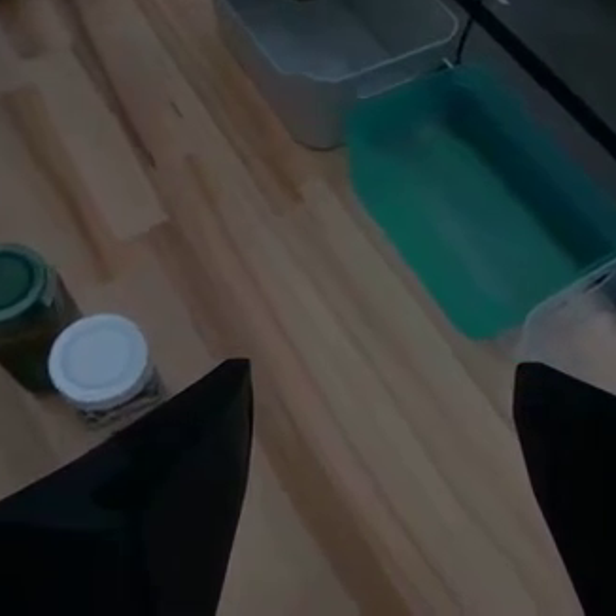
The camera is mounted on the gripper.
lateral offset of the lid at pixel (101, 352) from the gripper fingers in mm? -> left 120
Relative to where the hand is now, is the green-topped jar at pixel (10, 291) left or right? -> left
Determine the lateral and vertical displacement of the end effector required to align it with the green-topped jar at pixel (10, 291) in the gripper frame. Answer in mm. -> left 169, then down 55
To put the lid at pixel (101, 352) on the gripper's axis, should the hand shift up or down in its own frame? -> down
